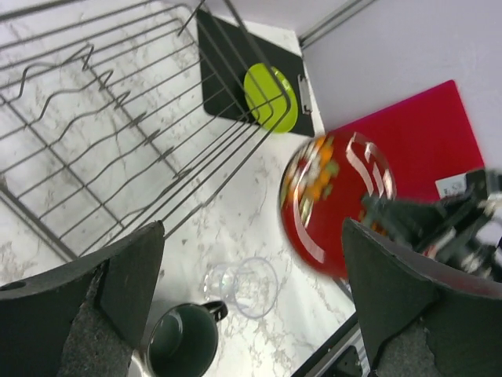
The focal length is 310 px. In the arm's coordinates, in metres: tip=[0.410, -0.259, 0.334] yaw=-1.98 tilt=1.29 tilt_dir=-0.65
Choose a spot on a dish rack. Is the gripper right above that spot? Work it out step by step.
Dish rack: at (114, 148)
Going straight down, the gripper lands at: (91, 267)
Gap right in the picture ~ 0.004 m
Gap up in the picture ~ 0.160 m
Picture right, in the arm's axes = (cos(yaw), sin(yaw)) = (cos(-1.98), sin(-1.98)) = (-0.398, -0.917)
Picture up, in the arm's axes = (-sin(yaw), cos(yaw)) = (0.917, -0.398)
Move = gap right * picture right + gap up * picture up = 0.004 * (-0.398, -0.917) + 0.160 * (0.917, -0.398) = (0.145, -0.067) m
Target = tip + move = (0.410, -0.259) + (0.145, -0.067) = (0.555, -0.326) m
Distance to move = sqrt(0.145**2 + (-0.067)**2) = 0.160 m
Lined up (within 0.02 m)? 0.160 >= 0.02, so no
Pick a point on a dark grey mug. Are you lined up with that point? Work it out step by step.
Dark grey mug: at (180, 338)
Going straight down, the gripper lands at: (91, 267)
Gap right in the picture ~ 0.127 m
Gap up in the picture ~ -0.091 m
Picture right, in the arm's axes = (cos(yaw), sin(yaw)) = (cos(-1.98), sin(-1.98)) = (-0.398, -0.917)
Picture up, in the arm's axes = (-sin(yaw), cos(yaw)) = (0.917, -0.398)
Move = gap right * picture right + gap up * picture up = 0.127 * (-0.398, -0.917) + (-0.091) * (0.917, -0.398) = (-0.134, -0.080) m
Target = tip + move = (0.410, -0.259) + (-0.134, -0.080) = (0.276, -0.339) m
Distance to move = sqrt((-0.134)**2 + (-0.080)**2) = 0.156 m
Lined up (within 0.02 m)? 0.156 >= 0.02, so no
